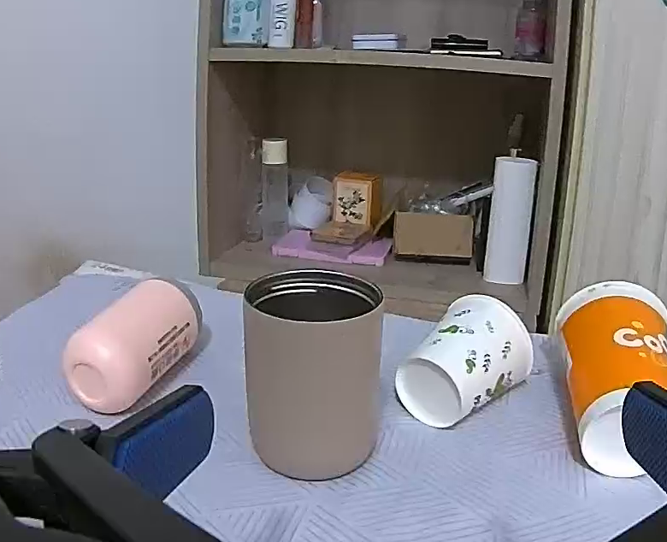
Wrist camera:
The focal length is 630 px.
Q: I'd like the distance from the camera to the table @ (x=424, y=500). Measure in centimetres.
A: The camera is separated from the table @ (x=424, y=500) by 33.1 centimetres.
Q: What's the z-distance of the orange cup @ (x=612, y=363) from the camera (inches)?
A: From the viewpoint of this photo, the orange cup @ (x=612, y=363) is 14.3 inches away.
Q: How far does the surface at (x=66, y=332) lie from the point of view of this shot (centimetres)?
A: The estimated depth of the surface at (x=66, y=332) from the camera is 50.6 centimetres.
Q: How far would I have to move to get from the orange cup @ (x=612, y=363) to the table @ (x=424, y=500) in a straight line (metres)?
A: The distance from the orange cup @ (x=612, y=363) to the table @ (x=424, y=500) is 0.142 metres.
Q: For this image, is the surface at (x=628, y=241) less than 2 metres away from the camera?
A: Yes.
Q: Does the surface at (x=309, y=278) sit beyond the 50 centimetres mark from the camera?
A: No.
